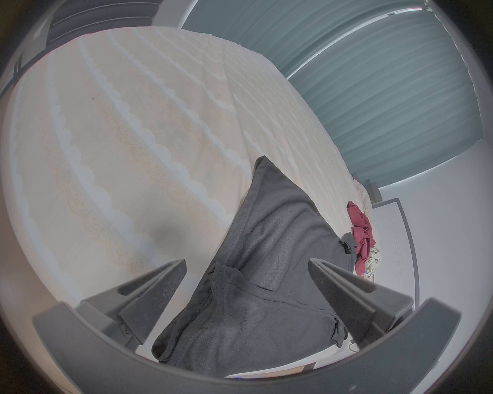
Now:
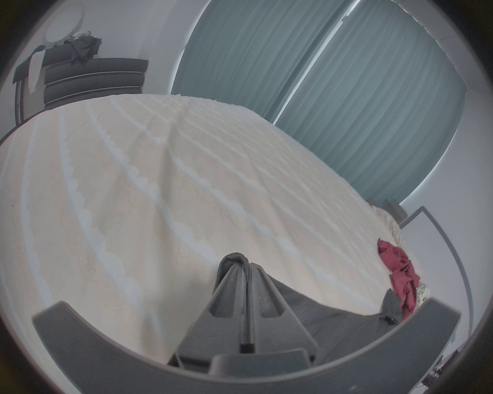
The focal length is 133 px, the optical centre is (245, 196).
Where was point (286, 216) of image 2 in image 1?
[293, 149]
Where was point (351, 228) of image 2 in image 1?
[330, 179]
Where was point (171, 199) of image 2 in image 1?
[238, 117]
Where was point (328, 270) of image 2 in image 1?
[312, 188]
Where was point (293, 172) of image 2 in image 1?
[299, 125]
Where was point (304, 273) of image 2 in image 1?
[300, 180]
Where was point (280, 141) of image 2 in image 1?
[292, 98]
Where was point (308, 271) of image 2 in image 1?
[302, 181]
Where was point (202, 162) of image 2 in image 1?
[247, 100]
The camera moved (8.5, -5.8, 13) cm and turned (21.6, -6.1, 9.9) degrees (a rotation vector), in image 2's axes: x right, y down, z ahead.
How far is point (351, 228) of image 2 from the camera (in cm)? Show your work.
In image 1: (330, 179)
Lens distortion: too large to triangulate
Depth by eye ≈ 36.0 cm
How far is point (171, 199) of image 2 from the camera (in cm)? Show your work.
In image 1: (238, 117)
Lens distortion: too large to triangulate
Depth by eye ≈ 14.8 cm
